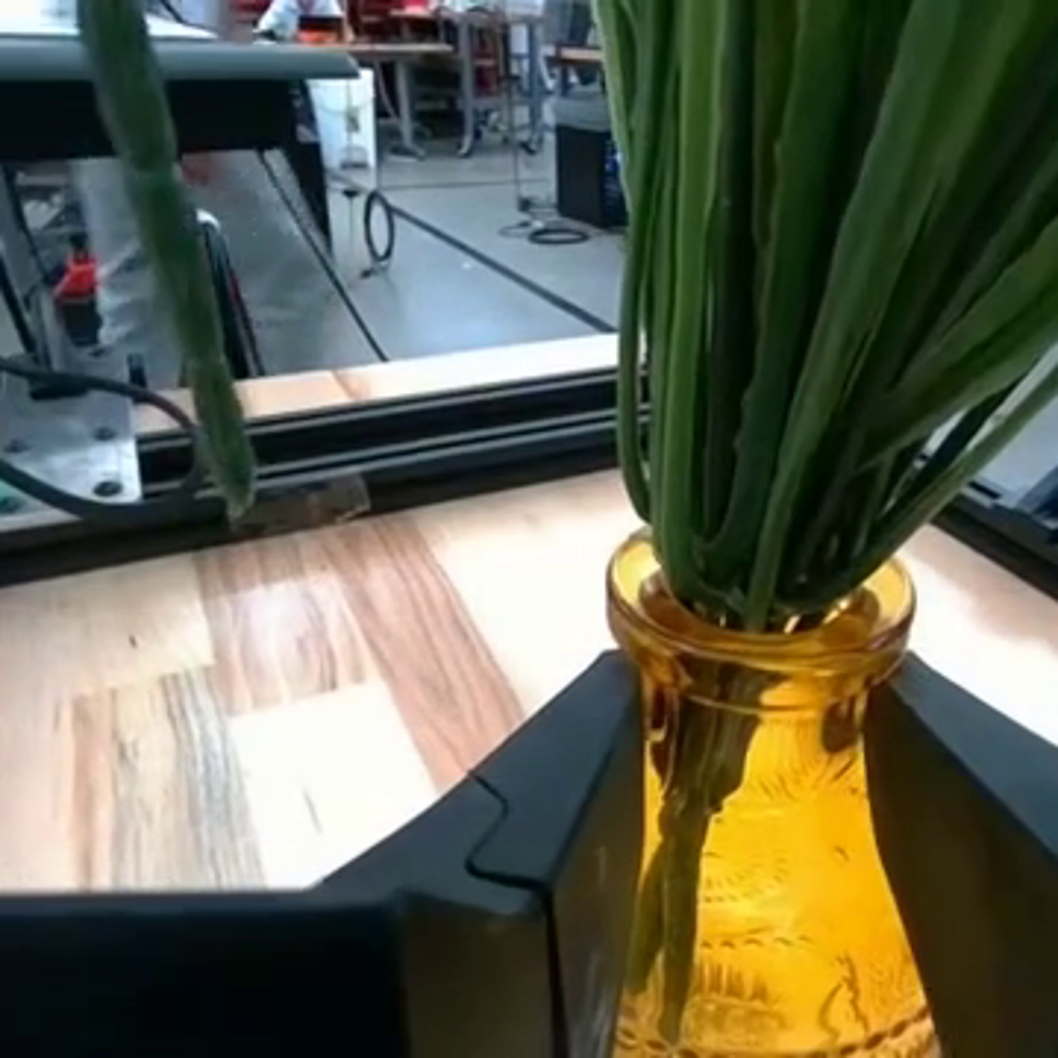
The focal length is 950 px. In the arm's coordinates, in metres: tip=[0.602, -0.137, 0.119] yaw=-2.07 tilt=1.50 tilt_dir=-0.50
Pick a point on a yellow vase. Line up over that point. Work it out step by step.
Yellow vase: pixel (792, 983)
Spot straight below the gripper: (756, 694)
Error right in the picture ≈ 0.004 m
Error up in the picture ≈ -0.017 m
Picture right, in the arm's axes = (cos(yaw), sin(yaw)) = (cos(-2.07), sin(-2.07)) = (-0.479, -0.878)
Picture up, in the arm's axes = (-sin(yaw), cos(yaw)) = (0.878, -0.479)
Move = error right × picture right + error up × picture up = 0.004 × (-0.479, -0.878) + (-0.017) × (0.878, -0.479) = (-0.017, 0.005) m
Target = tip + move = (0.602, -0.137) + (-0.017, 0.005) = (0.585, -0.132) m
Distance to move = √((-0.017)² + 0.005²) = 0.018 m
Lined up to begin with (within 0.02 m)? 0.018 < 0.02, so yes
